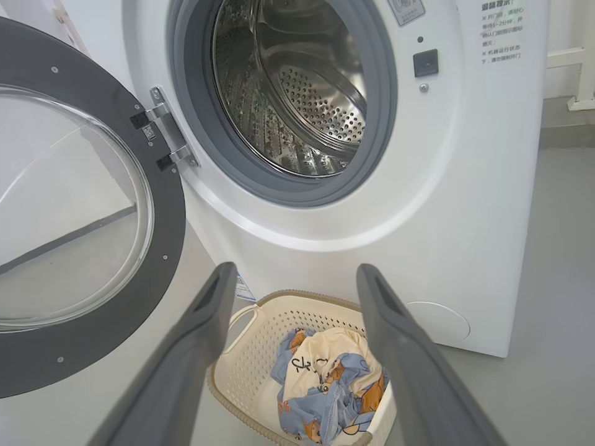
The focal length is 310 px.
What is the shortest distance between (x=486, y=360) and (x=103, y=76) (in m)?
0.752

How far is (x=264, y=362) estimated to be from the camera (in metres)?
0.584

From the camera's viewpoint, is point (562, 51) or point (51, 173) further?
point (562, 51)

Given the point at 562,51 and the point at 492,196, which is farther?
the point at 562,51

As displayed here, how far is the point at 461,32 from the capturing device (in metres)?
0.275

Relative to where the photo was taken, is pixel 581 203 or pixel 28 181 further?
pixel 581 203

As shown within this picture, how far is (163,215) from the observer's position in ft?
1.744

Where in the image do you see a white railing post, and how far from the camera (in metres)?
[585,62], 0.914 metres

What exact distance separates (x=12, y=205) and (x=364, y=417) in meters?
0.579

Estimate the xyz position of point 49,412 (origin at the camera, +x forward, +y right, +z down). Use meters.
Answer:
(0.685, -0.621, 0.473)

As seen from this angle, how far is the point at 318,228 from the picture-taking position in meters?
0.515

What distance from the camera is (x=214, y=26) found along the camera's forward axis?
473mm

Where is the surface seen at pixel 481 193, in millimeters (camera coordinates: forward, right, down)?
(341, 200, -32)

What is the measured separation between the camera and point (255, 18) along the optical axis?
710 millimetres

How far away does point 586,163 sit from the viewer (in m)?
0.858

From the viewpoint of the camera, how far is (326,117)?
779mm

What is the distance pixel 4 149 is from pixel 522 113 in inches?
23.44

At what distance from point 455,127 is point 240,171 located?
33.3cm
